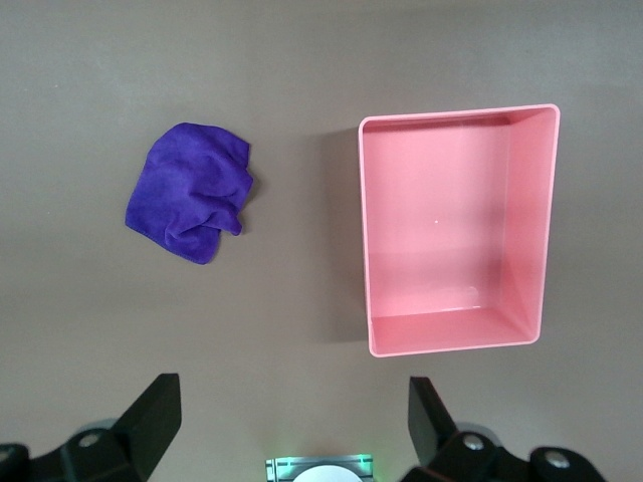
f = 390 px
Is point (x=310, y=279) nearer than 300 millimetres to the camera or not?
No

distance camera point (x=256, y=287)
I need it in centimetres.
I'd say 61.7 centimetres.

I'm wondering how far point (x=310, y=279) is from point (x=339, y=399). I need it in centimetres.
approx 23.1 centimetres

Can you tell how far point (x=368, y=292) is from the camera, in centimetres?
The depth is 52.8 centimetres.

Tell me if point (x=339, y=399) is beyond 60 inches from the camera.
No

